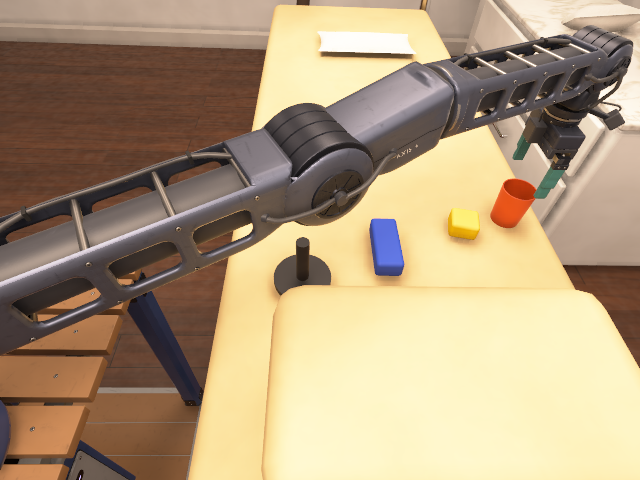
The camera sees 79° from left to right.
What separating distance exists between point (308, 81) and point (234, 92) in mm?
1645

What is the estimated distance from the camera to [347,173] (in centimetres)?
41.0

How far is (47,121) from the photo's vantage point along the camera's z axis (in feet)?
7.990

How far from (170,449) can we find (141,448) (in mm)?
82

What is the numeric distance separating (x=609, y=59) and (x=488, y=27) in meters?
1.887

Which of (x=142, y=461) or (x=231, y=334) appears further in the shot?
(x=142, y=461)

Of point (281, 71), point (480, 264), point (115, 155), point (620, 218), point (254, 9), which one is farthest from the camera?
point (254, 9)

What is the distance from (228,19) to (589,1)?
248.4cm

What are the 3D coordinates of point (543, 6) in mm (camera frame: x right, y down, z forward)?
(1118, -1168, 1952)

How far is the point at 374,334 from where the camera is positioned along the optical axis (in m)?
0.492

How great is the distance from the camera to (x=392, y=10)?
1.778m

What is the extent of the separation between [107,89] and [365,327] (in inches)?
115.83

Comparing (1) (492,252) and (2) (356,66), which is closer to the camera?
(1) (492,252)

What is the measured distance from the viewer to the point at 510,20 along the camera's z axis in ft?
6.455

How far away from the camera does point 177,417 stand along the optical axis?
3.807 ft

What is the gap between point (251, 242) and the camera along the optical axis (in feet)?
1.401

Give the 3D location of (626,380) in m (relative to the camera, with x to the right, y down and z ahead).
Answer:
(0.365, 0.167, 0.465)

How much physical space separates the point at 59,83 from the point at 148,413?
8.616ft

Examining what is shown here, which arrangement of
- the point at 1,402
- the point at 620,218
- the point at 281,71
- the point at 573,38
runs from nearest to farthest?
the point at 1,402 → the point at 573,38 → the point at 281,71 → the point at 620,218

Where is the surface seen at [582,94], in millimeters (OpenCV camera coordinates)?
(418, -232, 621)

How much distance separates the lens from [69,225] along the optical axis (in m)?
0.364

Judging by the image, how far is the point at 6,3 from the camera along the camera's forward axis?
3054 mm

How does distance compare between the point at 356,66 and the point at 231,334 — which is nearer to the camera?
the point at 231,334
